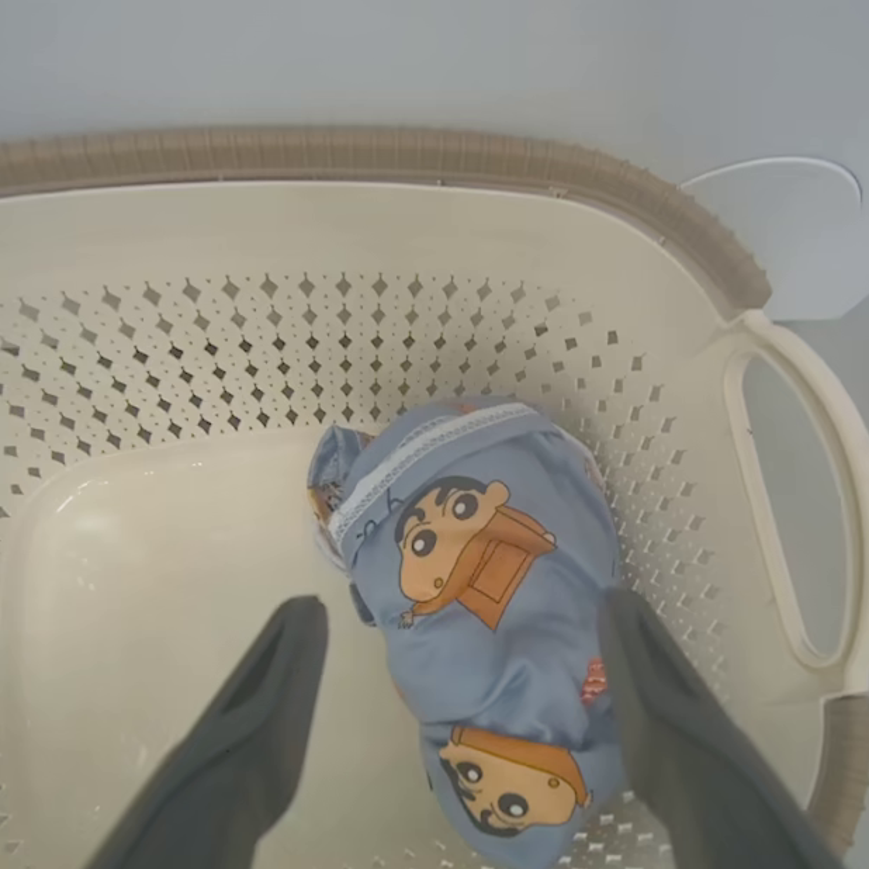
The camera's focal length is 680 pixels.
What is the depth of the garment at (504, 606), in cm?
21.2
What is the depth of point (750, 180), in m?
0.231
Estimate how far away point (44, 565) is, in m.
0.273
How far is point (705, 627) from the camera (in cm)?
22.7
